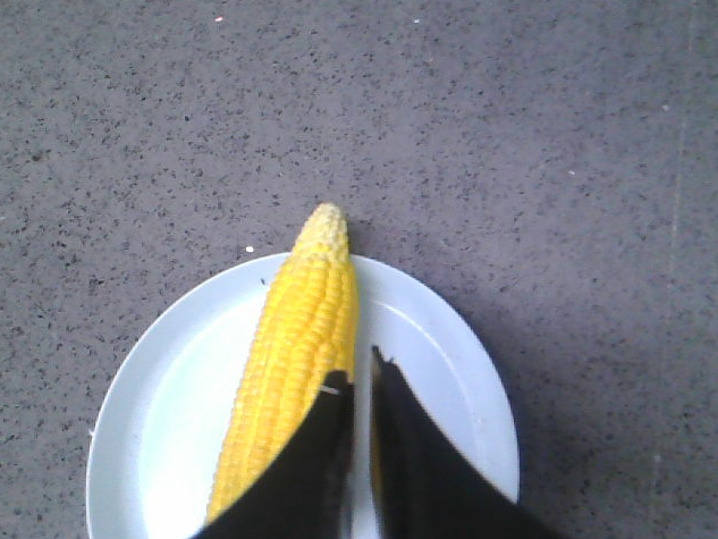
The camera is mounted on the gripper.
Q: What distance is point [700, 98] from the camera at, in millimetres? Tell me briefly.
A: Somewhere near 309 millimetres.
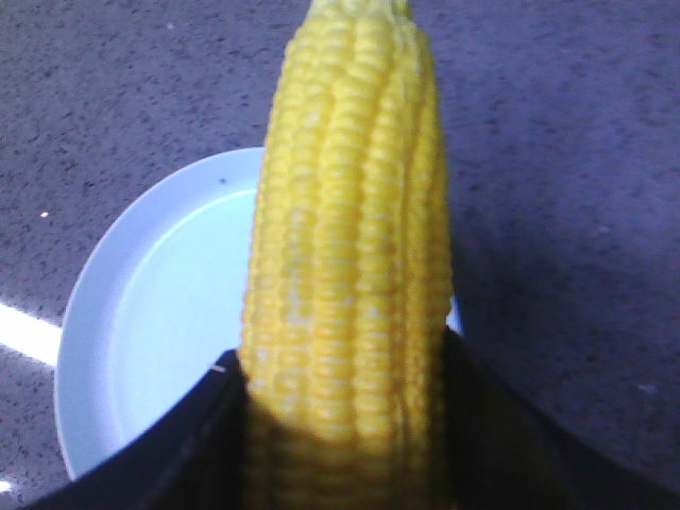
Q: What distance is point [612, 428] from the camera at, in millimetres? Tell me briefly.
A: Somewhere near 189 millimetres.
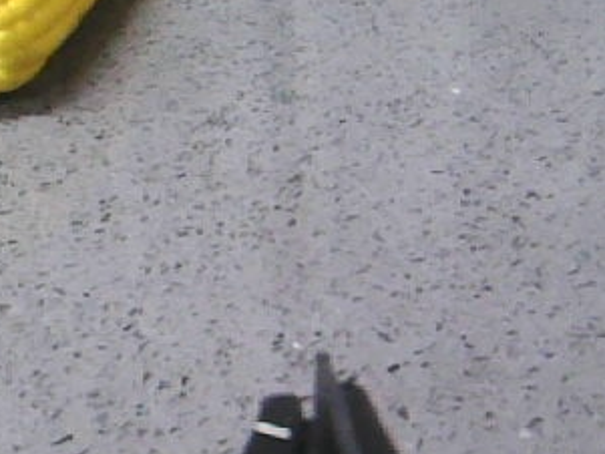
Q: What distance is point [330, 310] from the camera at, in millimetres? Tell me briefly.
A: Somewhere near 205 millimetres.
